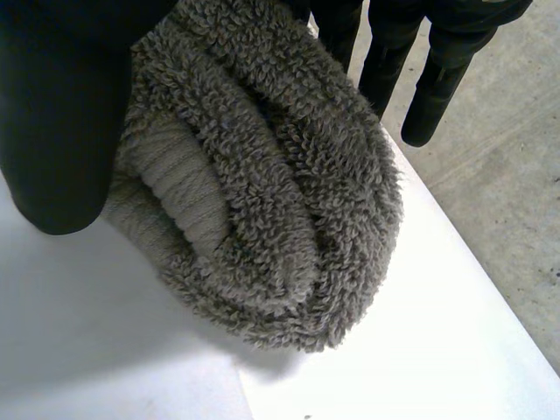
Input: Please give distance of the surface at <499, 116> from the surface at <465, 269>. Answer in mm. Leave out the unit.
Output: 288
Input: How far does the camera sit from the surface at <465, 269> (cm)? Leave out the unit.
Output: 41.8
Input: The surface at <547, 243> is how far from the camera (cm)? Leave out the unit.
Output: 49.1
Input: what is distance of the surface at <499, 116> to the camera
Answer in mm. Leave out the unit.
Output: 549
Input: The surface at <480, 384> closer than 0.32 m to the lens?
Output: Yes
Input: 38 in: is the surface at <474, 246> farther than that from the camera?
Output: No
